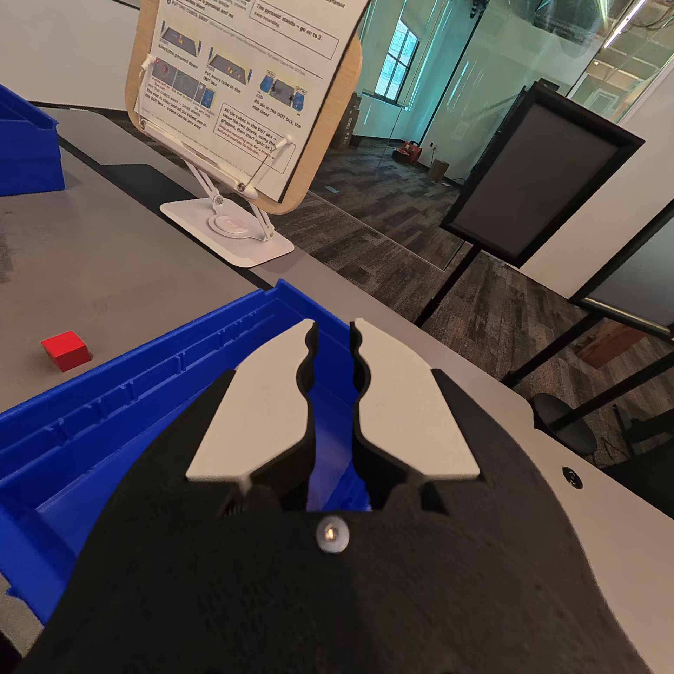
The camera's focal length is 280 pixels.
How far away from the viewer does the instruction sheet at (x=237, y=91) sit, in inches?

15.1 in

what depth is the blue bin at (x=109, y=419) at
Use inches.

9.0 in

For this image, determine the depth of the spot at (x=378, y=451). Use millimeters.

69 mm

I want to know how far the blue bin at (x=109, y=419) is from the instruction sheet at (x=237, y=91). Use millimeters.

431 mm

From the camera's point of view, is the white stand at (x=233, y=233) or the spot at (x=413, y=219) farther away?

The spot at (x=413, y=219)

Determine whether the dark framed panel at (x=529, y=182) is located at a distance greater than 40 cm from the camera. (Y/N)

Y

